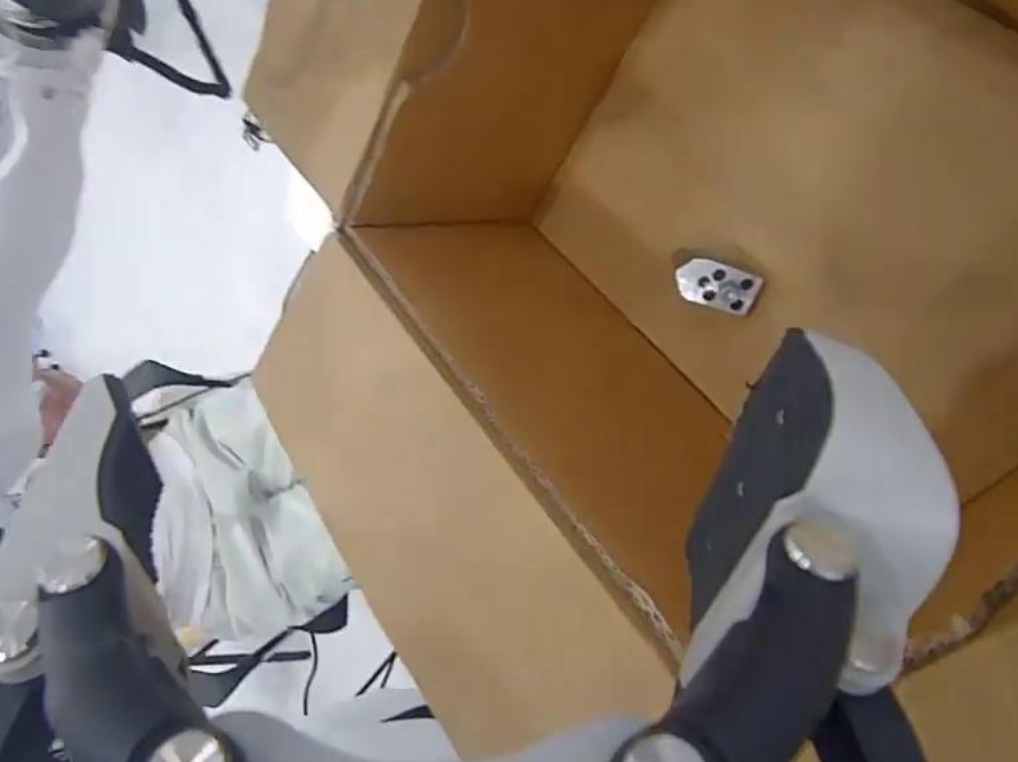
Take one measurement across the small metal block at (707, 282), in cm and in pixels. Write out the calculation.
True size ≈ 4.4 cm
Edges: (676, 273), (757, 297)
Apparent size = √((757 - 676)² + (297 - 273)²) = 84 px
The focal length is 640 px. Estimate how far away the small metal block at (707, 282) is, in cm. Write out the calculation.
Depth = focal length · true size / apparent size = 640 · 4.4 / 84 = 33.5 cm
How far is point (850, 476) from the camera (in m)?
0.076
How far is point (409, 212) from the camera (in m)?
0.372
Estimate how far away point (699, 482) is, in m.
0.314
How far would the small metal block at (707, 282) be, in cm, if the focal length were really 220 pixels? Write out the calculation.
Depth = focal length · true size / apparent size = 220 · 4.4 / 84 = 11.5 cm
